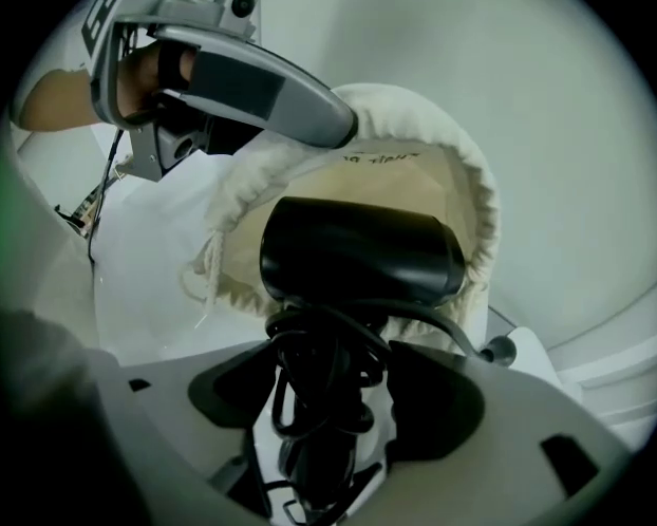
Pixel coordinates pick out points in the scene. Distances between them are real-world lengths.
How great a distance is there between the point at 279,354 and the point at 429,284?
0.110 meters

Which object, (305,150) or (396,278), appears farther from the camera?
(396,278)

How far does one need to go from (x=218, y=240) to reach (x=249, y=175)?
1.85 inches

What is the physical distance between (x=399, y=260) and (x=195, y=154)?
0.587 m

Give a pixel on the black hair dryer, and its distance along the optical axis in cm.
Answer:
(359, 254), 10.1 cm

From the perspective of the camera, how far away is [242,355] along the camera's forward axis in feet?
0.255

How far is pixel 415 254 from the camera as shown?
101 mm

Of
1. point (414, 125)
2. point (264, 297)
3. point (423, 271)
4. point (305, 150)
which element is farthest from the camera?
point (264, 297)

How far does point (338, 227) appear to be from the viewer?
102mm

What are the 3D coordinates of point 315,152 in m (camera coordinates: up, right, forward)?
(0.063, -0.008, 0.080)

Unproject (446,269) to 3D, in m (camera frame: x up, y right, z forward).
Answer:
(-0.005, 0.085, 0.099)

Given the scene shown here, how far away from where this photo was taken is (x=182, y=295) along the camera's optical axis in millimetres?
283

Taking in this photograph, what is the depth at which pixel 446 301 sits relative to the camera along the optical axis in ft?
0.339

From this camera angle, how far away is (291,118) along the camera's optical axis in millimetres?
53

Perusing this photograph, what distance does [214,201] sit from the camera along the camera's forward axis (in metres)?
0.089

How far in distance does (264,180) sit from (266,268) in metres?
0.056

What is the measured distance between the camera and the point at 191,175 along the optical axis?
0.346 metres

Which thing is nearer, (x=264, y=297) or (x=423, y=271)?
(x=423, y=271)
